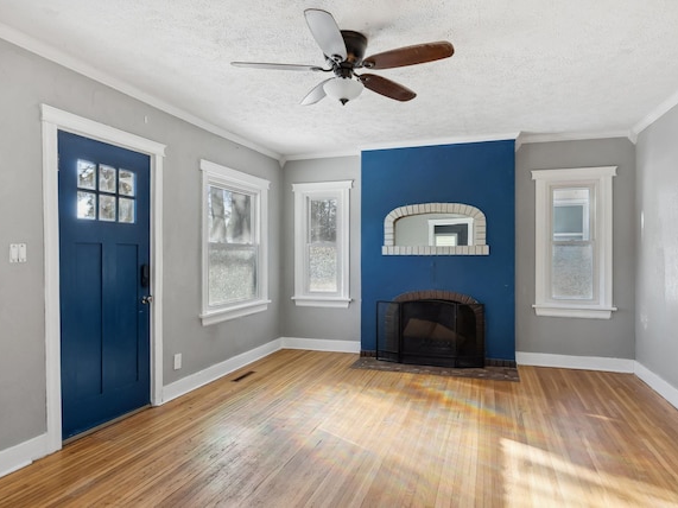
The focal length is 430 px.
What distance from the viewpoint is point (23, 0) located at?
2.27 metres

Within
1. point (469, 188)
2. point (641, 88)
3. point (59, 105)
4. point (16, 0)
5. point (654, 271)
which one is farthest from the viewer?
point (469, 188)

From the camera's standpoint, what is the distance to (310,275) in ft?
19.2

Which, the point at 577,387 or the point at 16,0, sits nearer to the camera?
the point at 16,0

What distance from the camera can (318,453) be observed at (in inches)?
112

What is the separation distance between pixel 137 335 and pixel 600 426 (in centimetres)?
374

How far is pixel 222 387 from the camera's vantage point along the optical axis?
13.8 feet

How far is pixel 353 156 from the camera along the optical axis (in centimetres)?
562

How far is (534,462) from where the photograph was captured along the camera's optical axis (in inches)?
107

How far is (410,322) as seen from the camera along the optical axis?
5172mm

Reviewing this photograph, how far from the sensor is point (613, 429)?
3.20 meters

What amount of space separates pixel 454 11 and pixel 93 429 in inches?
145

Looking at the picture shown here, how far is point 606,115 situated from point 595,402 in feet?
8.89

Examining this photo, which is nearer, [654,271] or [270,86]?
[270,86]

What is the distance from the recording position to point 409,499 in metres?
2.31

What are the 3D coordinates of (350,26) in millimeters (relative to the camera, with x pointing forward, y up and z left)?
(2505, 1331, -69)

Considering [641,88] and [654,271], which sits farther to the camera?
[654,271]

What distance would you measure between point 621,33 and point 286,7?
2013 millimetres

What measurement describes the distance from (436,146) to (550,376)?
2.86 m

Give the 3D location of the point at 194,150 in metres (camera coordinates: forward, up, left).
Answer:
(4.21, 1.02, 1.42)

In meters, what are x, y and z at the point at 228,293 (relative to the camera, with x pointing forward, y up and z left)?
(4.86, -0.45, 1.25)

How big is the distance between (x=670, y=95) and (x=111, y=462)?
5097 mm

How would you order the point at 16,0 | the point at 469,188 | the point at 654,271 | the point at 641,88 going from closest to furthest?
the point at 16,0 → the point at 641,88 → the point at 654,271 → the point at 469,188
